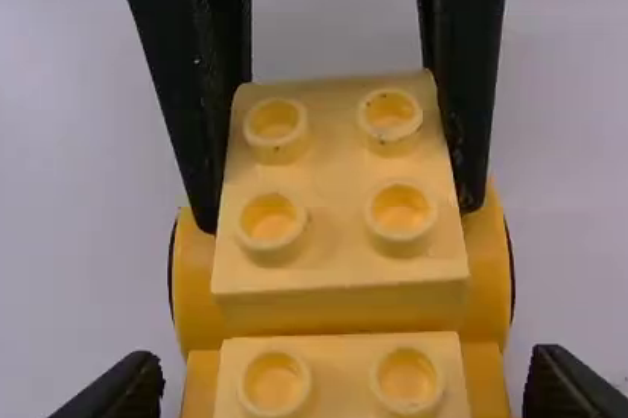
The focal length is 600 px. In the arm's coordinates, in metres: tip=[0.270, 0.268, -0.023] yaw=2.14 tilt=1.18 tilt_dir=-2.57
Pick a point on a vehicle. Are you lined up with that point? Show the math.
Vehicle: pixel (341, 414)
Where the gripper would land if it went straight down: (351, 383)
Gap right in the image ≈ -0.001 m
Gap up in the image ≈ -0.014 m
Image right, in the arm's axes = (cos(yaw), sin(yaw)) = (cos(2.14), sin(2.14)) = (-0.539, 0.842)
Image up, in the arm's axes = (-sin(yaw), cos(yaw)) = (-0.842, -0.539)
Move = gap right × image right + gap up × image up = -0.001 × (-0.539, 0.842) + (-0.014) × (-0.842, -0.539) = (0.012, 0.007) m
Goal = tip + move = (0.270, 0.268) + (0.012, 0.007) = (0.282, 0.275) m
Distance to move = √(0.012² + 0.007²) = 0.014 m
Lined up (within 0.02 m)? 0.014 < 0.02, so yes
